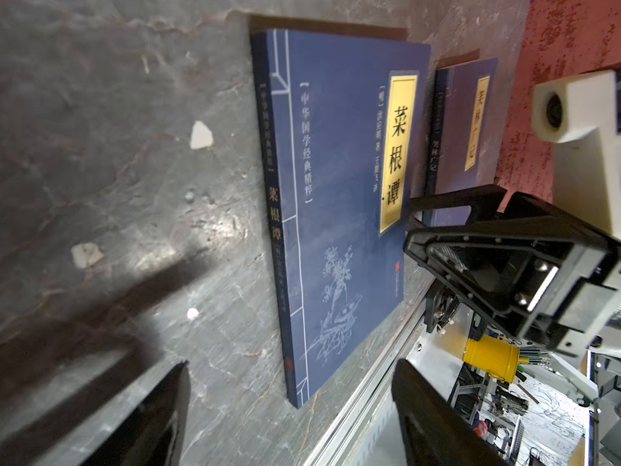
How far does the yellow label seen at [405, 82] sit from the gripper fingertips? 16.1 cm
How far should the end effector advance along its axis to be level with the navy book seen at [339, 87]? 7.7 cm
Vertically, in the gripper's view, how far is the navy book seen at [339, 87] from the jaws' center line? Up by 8.2 cm
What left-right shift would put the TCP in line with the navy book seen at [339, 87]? Right by 2.4 cm
